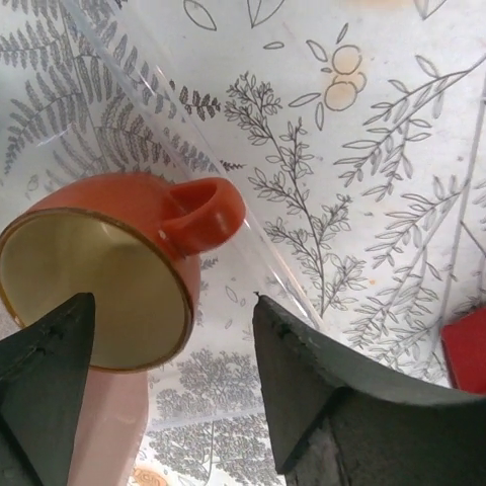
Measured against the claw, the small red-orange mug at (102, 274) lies left.
